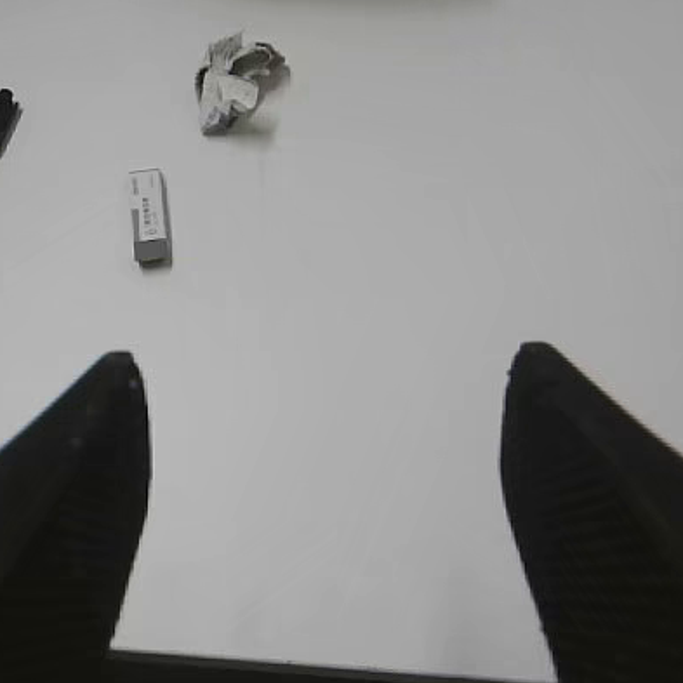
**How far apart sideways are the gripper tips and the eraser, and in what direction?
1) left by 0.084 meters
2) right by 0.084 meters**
1) left by 0.084 meters

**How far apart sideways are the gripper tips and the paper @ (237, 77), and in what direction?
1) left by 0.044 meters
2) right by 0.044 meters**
1) left by 0.044 meters

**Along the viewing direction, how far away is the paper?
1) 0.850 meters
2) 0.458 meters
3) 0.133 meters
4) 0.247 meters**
2) 0.458 meters

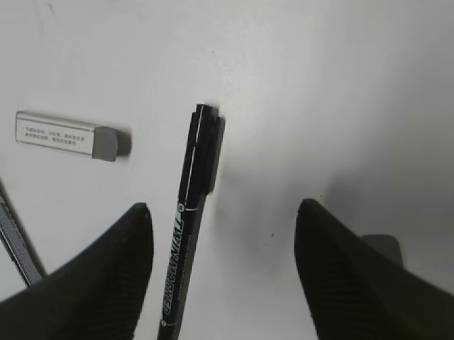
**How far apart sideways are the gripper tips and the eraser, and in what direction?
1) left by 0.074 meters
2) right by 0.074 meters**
1) left by 0.074 meters

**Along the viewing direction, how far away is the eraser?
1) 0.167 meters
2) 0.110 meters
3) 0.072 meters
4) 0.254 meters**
1) 0.167 meters

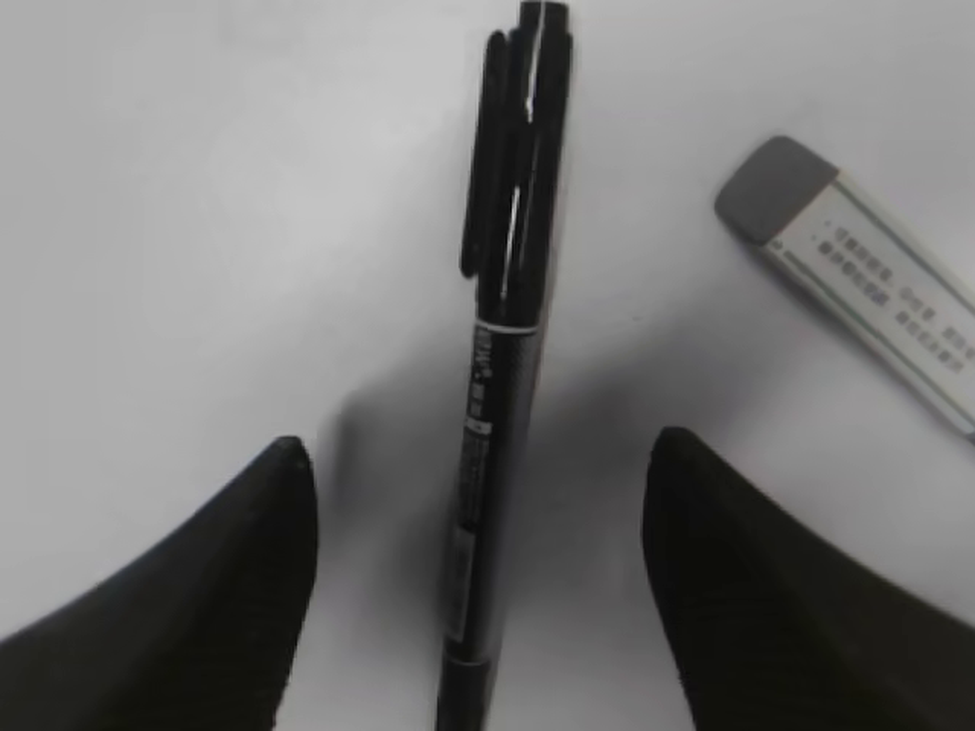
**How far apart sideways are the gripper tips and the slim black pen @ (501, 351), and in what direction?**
right by 0.003 meters

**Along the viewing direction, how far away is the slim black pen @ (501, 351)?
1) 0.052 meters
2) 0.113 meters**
2) 0.113 meters

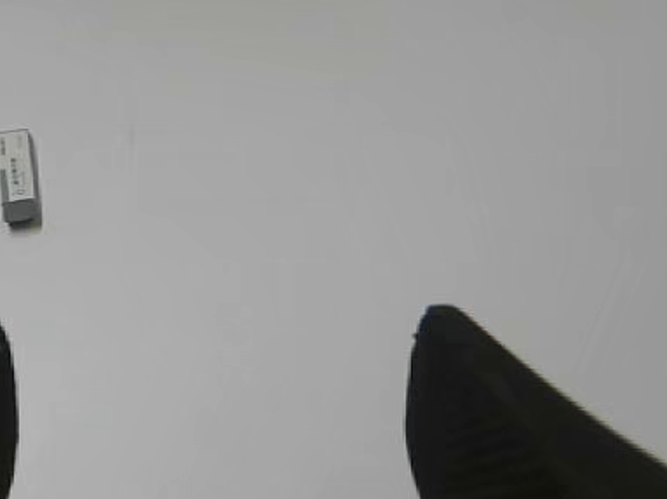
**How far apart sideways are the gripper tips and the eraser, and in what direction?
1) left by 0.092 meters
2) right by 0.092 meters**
1) left by 0.092 meters

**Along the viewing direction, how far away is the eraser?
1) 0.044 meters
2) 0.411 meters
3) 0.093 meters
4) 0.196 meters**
2) 0.411 meters

